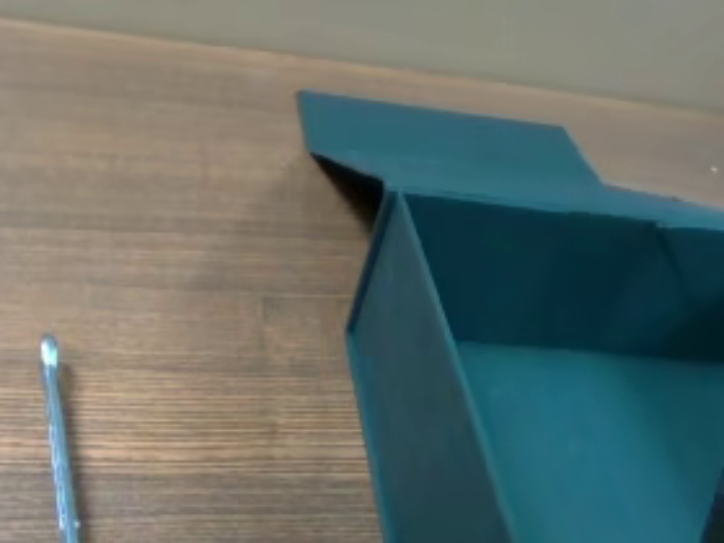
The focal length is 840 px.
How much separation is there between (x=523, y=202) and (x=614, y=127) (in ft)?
1.070

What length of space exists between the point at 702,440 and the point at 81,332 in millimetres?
272

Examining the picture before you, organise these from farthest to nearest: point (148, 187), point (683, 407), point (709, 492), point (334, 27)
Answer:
point (334, 27), point (148, 187), point (683, 407), point (709, 492)

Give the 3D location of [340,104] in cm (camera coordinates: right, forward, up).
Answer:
(-1.6, 56.9, 11.5)

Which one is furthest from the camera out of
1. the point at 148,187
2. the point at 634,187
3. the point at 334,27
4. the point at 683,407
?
the point at 334,27

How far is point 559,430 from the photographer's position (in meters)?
0.366

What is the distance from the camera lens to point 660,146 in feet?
2.091

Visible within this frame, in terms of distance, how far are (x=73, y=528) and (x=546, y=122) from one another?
0.465m

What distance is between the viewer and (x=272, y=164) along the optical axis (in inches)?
19.17

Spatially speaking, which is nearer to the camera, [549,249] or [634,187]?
[549,249]

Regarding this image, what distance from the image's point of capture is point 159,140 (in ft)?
1.562

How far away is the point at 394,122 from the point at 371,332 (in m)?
0.252

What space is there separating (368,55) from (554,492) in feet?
1.304

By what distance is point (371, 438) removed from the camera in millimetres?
334

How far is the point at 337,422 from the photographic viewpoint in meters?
0.341

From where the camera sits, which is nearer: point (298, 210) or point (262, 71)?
point (298, 210)

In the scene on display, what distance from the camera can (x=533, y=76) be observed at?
0.678 m

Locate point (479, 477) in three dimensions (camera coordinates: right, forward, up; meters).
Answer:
(0.032, 0.239, -0.056)

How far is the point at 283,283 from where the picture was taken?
0.402 m

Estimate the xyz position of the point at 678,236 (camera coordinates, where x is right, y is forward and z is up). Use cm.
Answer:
(13.8, 37.4, 1.6)

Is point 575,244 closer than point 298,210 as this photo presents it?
Yes

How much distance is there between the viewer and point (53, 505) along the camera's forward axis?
0.923 feet
